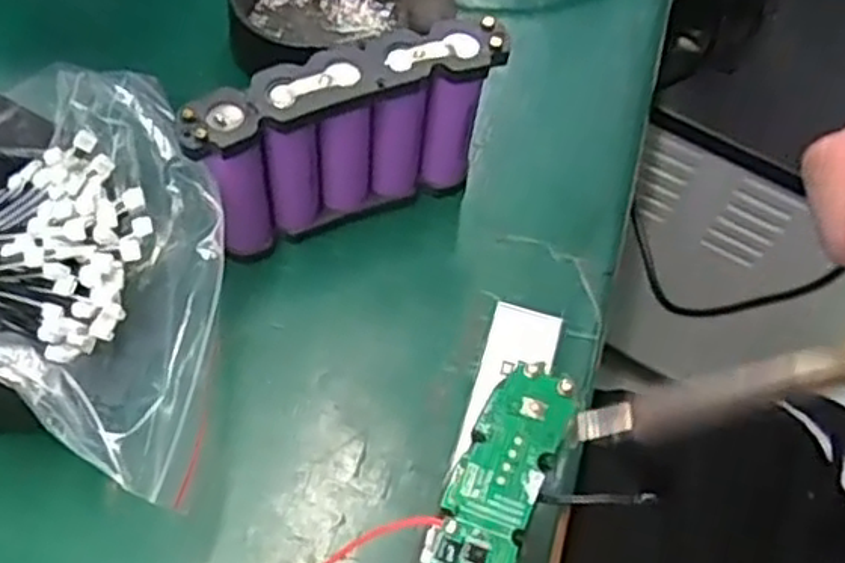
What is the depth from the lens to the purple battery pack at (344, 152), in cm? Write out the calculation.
Edges: (184, 144), (507, 35)
Real size parallel to the image plane ≈ 13.0 cm
Apparent size = √((507 − 184)² + (144 − 35)²) = 341 px
Focal length ≈ 870 px
Depth = focal length × real size ÷ apparent size = 870 × 13.0 ÷ 341 = 33.2 cm
